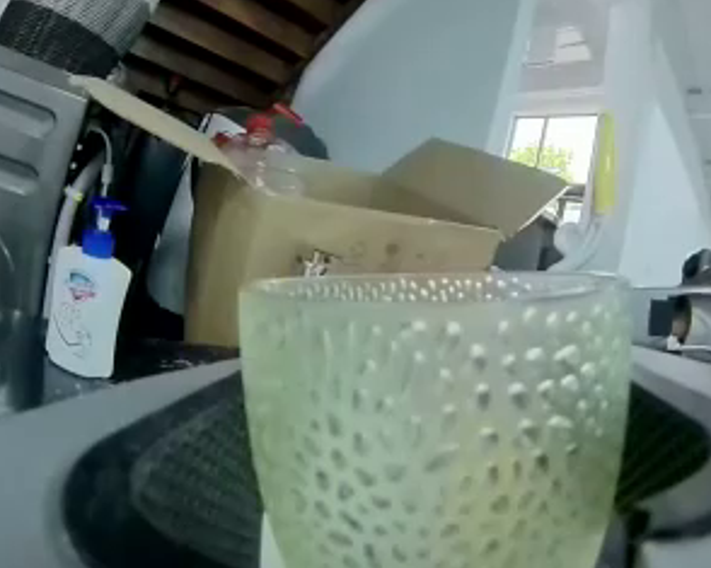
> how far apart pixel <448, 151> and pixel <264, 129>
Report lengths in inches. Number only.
22.5
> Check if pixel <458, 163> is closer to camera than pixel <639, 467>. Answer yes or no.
No
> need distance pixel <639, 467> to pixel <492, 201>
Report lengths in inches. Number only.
34.6
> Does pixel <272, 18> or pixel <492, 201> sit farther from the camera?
pixel <272, 18>
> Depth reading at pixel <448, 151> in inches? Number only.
41.9
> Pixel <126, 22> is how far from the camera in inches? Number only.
26.6
